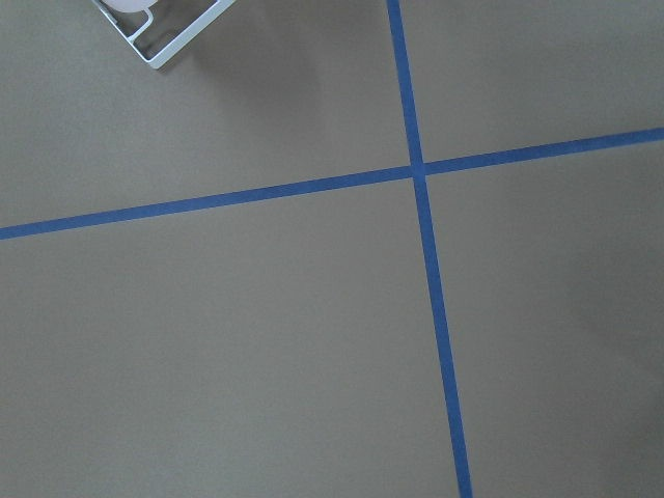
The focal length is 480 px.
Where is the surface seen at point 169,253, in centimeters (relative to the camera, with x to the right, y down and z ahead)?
(-13.5, 0.2, 40.0)

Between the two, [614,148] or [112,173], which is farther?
[112,173]

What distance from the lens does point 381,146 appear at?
386 mm

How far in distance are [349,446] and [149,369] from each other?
174 mm

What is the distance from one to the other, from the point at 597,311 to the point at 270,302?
0.826ft

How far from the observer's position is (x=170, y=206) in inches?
15.80

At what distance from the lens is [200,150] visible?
401 mm

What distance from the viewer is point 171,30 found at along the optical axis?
40.4cm

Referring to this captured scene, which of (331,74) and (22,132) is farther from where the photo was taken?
(22,132)

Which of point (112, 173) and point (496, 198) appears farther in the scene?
point (112, 173)

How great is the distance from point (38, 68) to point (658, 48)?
20.03 inches

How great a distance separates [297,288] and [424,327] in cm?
10.5

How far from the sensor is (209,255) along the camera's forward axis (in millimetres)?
396

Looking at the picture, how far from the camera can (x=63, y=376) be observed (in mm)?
405

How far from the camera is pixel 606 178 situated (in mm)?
368

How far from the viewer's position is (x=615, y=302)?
0.364 meters

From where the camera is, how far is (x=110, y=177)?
1.337 feet

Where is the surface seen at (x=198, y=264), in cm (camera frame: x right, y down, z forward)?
(-11.0, 1.0, 39.7)

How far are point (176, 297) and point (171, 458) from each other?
131 millimetres

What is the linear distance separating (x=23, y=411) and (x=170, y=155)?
0.251 meters

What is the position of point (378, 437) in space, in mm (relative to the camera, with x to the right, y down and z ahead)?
(36, 145, 377)
